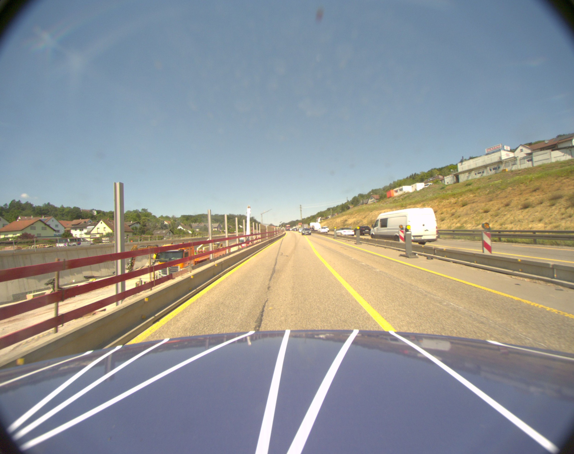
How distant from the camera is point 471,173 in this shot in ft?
181

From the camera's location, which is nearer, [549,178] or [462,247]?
[462,247]

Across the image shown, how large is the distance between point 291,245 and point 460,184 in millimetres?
52718

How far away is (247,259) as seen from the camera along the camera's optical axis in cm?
1038

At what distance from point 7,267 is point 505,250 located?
41.1m

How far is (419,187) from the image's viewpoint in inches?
2741

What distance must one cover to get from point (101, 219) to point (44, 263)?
6294 centimetres

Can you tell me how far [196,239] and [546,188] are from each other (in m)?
69.1

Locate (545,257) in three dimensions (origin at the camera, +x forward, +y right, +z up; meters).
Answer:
(8.67, 11.09, -1.21)

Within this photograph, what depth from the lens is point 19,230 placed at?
7377 centimetres

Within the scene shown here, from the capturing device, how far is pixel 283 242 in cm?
2338

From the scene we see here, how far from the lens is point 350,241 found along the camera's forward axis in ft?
67.2

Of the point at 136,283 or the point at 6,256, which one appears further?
the point at 6,256

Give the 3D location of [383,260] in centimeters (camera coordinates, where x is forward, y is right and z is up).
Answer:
(910, 429, -142)

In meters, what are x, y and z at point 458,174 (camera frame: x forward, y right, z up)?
(59.70, 50.45, 16.28)

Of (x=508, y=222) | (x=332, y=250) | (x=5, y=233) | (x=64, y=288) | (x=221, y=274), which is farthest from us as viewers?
(x=5, y=233)

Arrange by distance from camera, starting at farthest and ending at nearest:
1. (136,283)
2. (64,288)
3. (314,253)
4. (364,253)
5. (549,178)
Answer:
(64,288) → (549,178) → (314,253) → (364,253) → (136,283)

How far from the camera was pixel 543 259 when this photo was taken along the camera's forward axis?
8.34 metres

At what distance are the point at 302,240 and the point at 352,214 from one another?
5995 cm

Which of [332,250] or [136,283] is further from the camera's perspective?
[332,250]

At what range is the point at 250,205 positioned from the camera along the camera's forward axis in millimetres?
70899

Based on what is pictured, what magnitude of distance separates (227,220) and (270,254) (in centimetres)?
1205

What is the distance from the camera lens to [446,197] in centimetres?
3276
